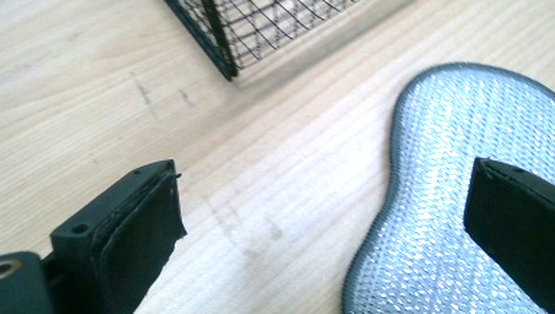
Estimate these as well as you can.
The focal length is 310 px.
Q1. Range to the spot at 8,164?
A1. 19.1 centimetres.

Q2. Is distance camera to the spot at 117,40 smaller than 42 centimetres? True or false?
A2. True.

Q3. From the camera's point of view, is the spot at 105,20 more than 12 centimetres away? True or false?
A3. True.

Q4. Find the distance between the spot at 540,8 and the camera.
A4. 20.1 centimetres.

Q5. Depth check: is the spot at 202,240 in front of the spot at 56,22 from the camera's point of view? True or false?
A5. True.

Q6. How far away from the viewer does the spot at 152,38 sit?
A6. 21.8 centimetres.

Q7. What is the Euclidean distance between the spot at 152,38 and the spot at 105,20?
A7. 4.2 centimetres.

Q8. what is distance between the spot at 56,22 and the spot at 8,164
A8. 10.9 centimetres.

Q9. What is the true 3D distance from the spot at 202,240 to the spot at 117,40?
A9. 15.4 centimetres.

